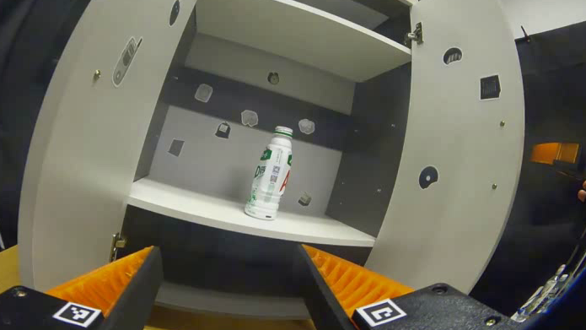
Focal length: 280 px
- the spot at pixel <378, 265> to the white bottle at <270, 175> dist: 30.7 cm
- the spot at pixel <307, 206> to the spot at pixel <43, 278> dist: 71.2 cm
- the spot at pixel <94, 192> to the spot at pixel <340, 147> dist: 68.0 cm
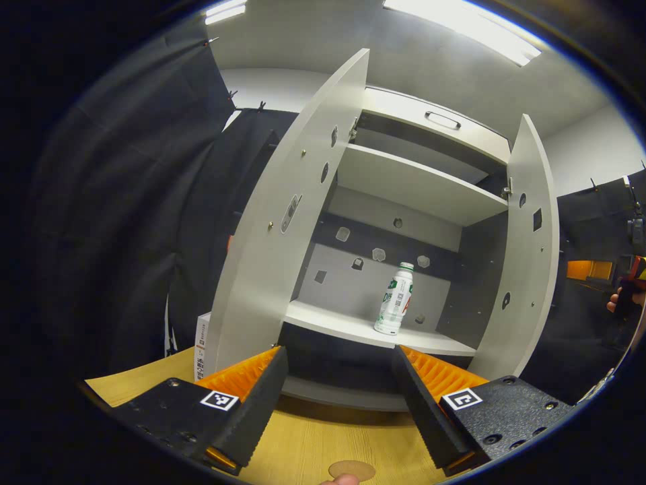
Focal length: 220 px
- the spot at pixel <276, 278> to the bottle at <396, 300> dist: 32.9 cm
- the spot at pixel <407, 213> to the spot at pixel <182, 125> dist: 103.1 cm
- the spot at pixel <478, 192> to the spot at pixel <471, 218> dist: 18.8 cm
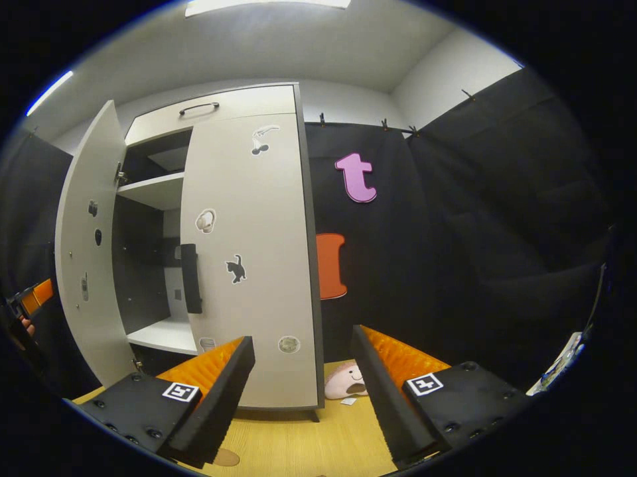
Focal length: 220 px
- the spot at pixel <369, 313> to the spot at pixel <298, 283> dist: 66.8 cm
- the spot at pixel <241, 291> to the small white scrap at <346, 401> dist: 70.4 cm
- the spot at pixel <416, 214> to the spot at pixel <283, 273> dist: 82.3 cm
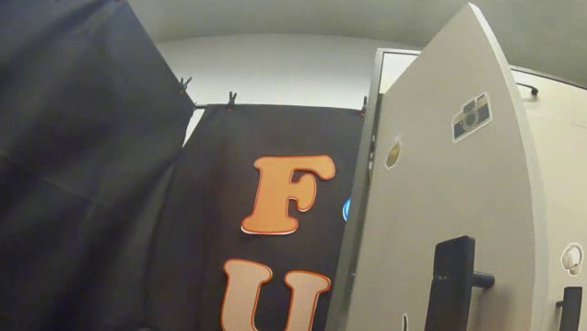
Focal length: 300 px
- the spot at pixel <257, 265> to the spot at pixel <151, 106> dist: 70.0 cm
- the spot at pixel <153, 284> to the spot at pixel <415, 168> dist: 87.4 cm
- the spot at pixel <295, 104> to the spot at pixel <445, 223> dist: 115.9 cm
